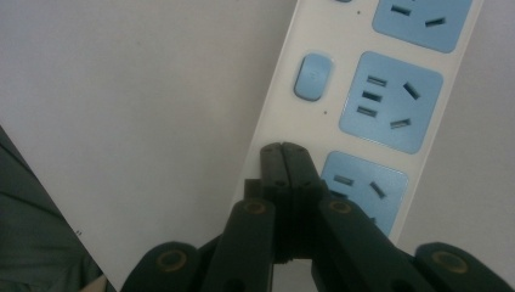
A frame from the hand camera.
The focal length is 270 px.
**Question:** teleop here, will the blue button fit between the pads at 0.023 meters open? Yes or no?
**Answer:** Yes

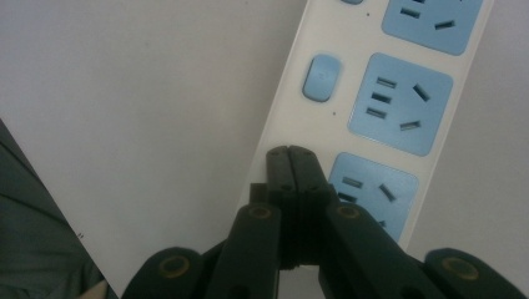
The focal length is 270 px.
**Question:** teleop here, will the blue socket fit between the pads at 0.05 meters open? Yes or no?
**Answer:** Yes

